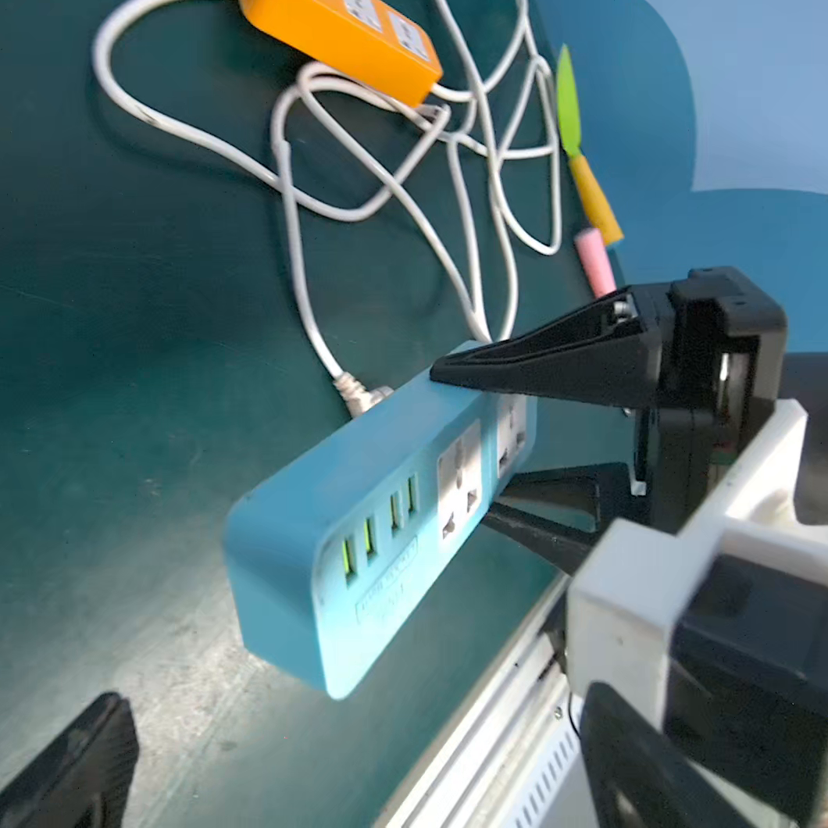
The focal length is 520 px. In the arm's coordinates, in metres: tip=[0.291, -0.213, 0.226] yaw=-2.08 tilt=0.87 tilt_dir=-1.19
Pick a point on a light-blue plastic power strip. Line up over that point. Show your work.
Light-blue plastic power strip: pixel (341, 540)
Going straight down, the gripper lands at: (230, 630)
Error right in the image ≈ 0.016 m
Error up in the image ≈ 0.023 m
Image right, in the arm's axes = (cos(yaw), sin(yaw)) = (cos(-2.08), sin(-2.08)) = (-0.487, -0.873)
Image up, in the arm's axes = (-sin(yaw), cos(yaw)) = (0.873, -0.487)
Move = error right × image right + error up × image up = 0.016 × (-0.487, -0.873) + 0.023 × (0.873, -0.487) = (0.012, -0.025) m
Target = tip + move = (0.291, -0.213) + (0.012, -0.025) = (0.303, -0.238) m
Length of the move = √(0.012² + (-0.025)²) = 0.028 m
Lined up before the move (within 0.02 m)? 0.028 ≥ 0.02, so no
